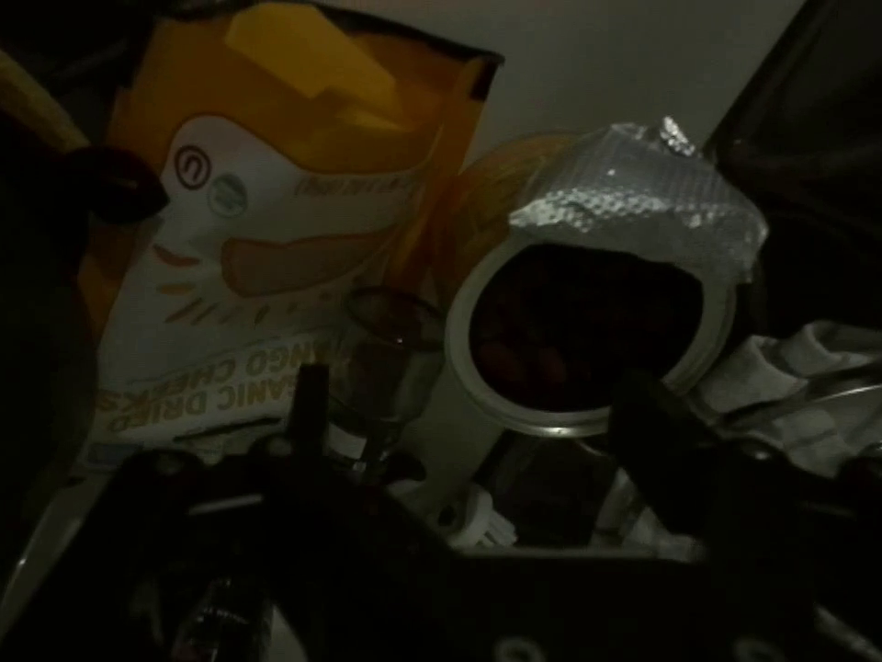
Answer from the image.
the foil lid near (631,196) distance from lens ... 180 millimetres.
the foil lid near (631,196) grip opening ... 61 millimetres.
